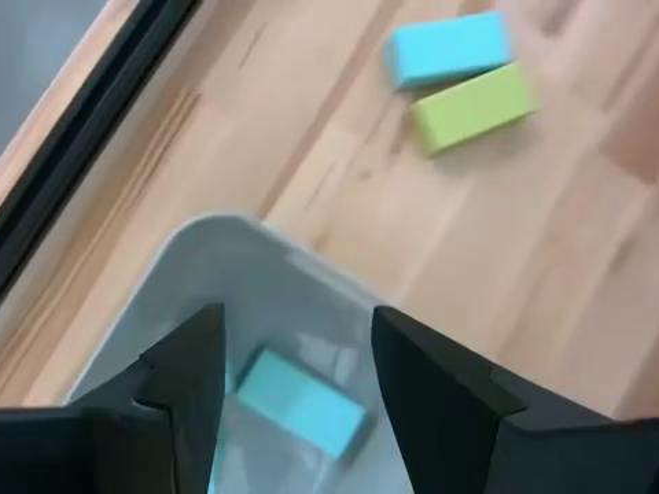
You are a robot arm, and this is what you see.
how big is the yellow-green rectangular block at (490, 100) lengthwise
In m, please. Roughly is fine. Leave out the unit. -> 0.06
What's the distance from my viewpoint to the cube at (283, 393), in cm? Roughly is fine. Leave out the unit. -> 22
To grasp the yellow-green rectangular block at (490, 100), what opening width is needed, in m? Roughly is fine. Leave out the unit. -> 0.03
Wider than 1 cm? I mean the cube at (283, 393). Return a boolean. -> True
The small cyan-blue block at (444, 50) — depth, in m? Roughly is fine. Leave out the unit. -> 0.24
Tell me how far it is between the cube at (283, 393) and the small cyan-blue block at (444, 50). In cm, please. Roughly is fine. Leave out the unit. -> 20
